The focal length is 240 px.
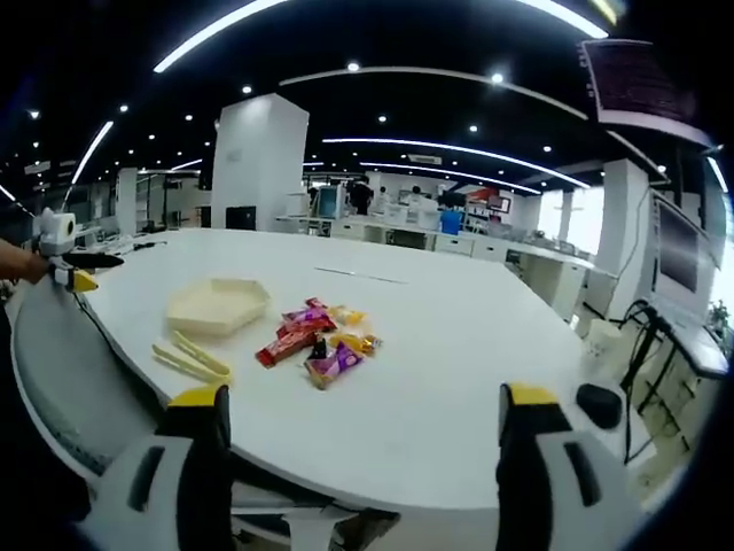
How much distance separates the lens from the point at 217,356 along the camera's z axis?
278 mm

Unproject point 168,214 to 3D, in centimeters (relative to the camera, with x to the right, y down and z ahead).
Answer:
(-511.9, -176.6, 467.9)

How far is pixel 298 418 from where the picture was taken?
0.209m

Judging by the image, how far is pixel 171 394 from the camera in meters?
0.190

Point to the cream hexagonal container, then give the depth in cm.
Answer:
(215,309), 39.5 cm

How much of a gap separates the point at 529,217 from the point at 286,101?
18.565 feet

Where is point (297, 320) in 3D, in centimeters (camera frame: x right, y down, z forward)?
(-10.5, 6.6, 38.3)

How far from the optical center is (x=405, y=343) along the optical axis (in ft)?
1.204

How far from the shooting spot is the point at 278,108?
258.2 centimetres

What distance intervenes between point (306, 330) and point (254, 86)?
359.7 cm

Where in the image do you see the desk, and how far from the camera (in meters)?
(460,379), 0.283 meters

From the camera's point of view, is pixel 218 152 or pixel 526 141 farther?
pixel 526 141

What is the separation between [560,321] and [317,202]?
2.713 m

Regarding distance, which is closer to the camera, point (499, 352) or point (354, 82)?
point (499, 352)

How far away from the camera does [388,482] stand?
146mm

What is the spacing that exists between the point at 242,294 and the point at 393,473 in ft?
1.450

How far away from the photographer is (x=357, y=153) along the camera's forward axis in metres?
5.284

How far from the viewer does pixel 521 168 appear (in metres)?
4.402
